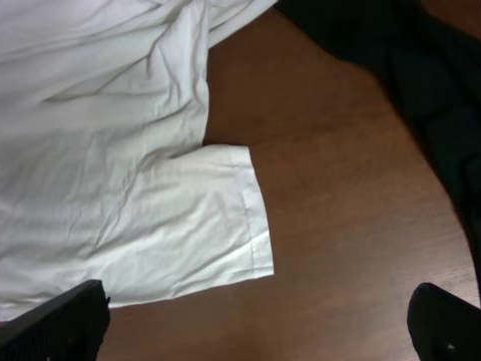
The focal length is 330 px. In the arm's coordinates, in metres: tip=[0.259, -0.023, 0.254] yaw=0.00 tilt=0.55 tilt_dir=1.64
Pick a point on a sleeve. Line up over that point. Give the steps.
Sleeve: at (210, 221)
Spot straight below the gripper: (268, 239)
Gap right in the picture ≈ -0.064 m
Gap up in the picture ≈ 0.020 m
Picture right, in the arm's axes = (cos(yaw), sin(yaw)) = (cos(0.00), sin(0.00)) = (1.000, 0.000)
Picture up, in the arm's axes = (-sin(yaw), cos(yaw)) = (0.000, 1.000)
Move = gap right × picture right + gap up × picture up = -0.064 × (1.000, 0.000) + 0.020 × (0.000, 1.000) = (-0.064, 0.020) m
Target = tip + move = (0.259, -0.023) + (-0.064, 0.020) = (0.195, -0.003) m
Length of the move = √((-0.064)² + 0.020²) = 0.067 m
Lined up before the move (within 0.02 m)? 0.067 ≥ 0.02, so no
